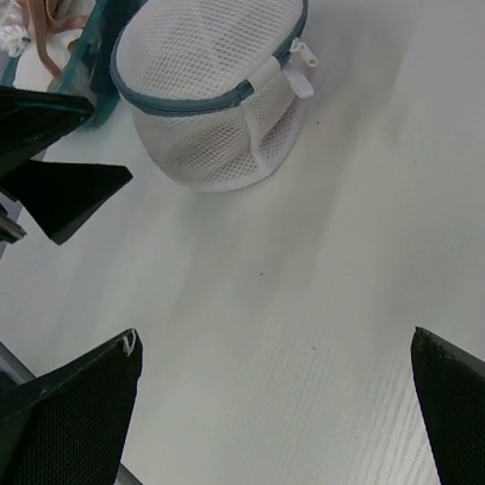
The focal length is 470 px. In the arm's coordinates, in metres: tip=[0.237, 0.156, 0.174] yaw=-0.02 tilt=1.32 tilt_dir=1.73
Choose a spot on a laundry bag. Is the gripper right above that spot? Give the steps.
Laundry bag: at (212, 61)
Going straight down, the gripper lands at: (443, 395)
Error right in the picture ≈ -0.081 m
Error up in the picture ≈ 0.209 m
Picture right, in the arm's axes = (cos(yaw), sin(yaw)) = (cos(-0.02), sin(-0.02)) = (1.000, -0.020)
Picture up, in the arm's axes = (-sin(yaw), cos(yaw)) = (0.020, 1.000)
Move = error right * picture right + error up * picture up = -0.081 * (1.000, -0.020) + 0.209 * (0.020, 1.000) = (-0.077, 0.211) m
Goal = tip + move = (0.237, 0.156) + (-0.077, 0.211) = (0.160, 0.367) m
Distance to move = sqrt((-0.077)^2 + 0.211^2) = 0.225 m
Lined up (within 0.02 m)? 0.225 >= 0.02, so no
